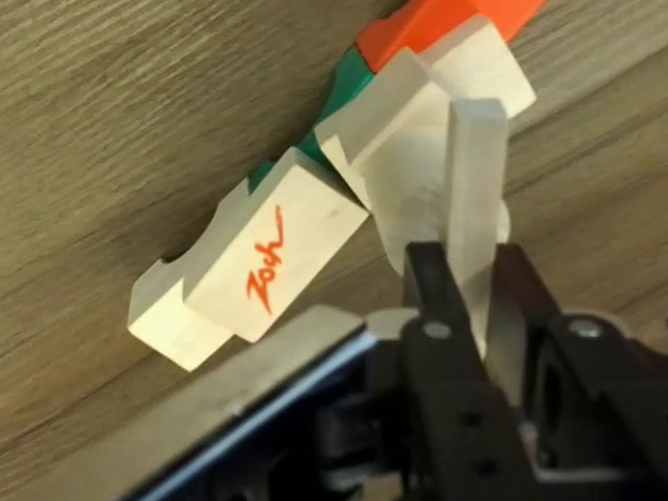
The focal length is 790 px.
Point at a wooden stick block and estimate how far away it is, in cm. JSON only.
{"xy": [300, 217], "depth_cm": 23.7}
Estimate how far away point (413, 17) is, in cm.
22.7
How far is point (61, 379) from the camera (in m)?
0.31
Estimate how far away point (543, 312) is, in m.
0.14
